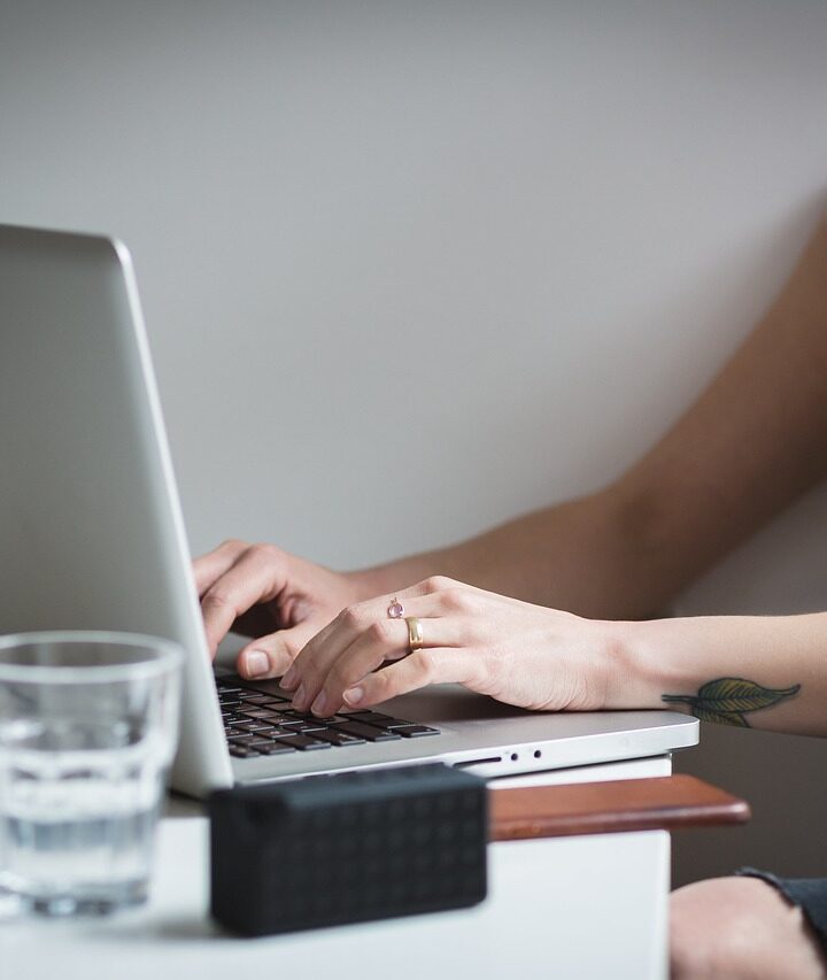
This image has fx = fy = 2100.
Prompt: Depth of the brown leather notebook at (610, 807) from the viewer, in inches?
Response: 37.8 in

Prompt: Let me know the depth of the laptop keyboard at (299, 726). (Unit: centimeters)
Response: 114.5 cm

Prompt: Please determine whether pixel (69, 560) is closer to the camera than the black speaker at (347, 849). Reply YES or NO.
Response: NO

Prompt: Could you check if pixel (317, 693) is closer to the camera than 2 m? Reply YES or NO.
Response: YES

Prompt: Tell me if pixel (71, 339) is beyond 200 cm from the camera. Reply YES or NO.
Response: NO

